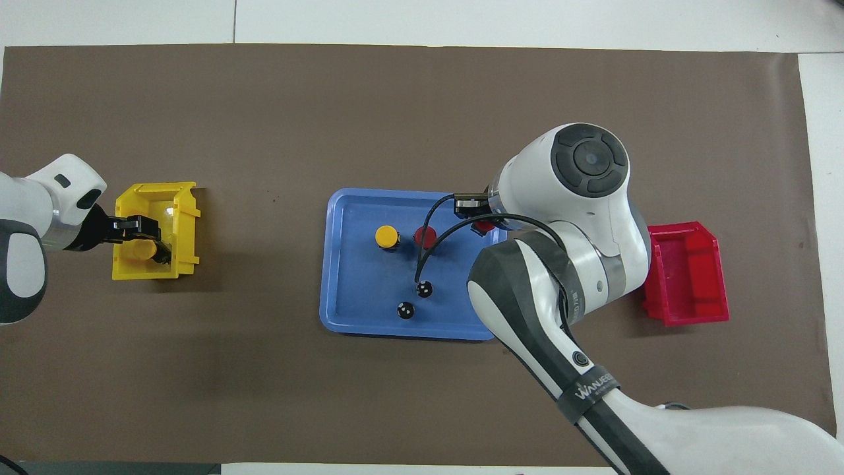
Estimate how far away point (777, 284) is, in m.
0.845
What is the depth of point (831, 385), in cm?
81.8
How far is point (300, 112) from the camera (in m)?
0.887
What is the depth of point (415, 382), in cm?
82.8
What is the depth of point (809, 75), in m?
0.892
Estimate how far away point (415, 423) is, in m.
0.818
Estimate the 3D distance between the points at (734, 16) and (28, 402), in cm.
153.7
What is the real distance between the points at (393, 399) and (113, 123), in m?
0.758
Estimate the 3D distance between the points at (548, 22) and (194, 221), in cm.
79.3
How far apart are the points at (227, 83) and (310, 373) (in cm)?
58.1
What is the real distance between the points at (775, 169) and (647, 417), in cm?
79.0
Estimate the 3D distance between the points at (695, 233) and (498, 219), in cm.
49.2
